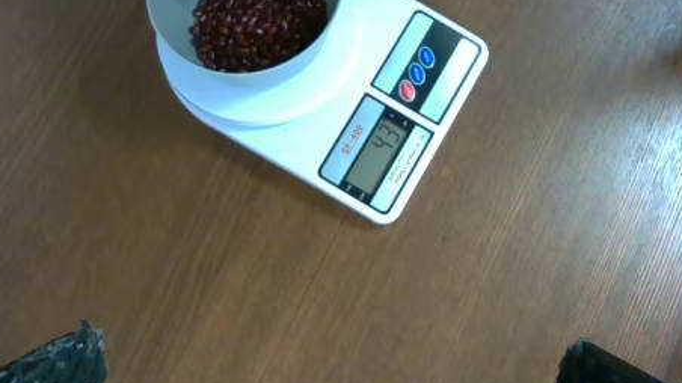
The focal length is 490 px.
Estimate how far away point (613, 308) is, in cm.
32.7
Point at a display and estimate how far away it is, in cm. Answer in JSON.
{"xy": [379, 151], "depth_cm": 33.8}
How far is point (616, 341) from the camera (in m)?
0.323
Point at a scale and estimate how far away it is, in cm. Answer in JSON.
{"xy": [349, 124], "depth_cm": 33.9}
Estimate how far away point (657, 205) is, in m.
0.339
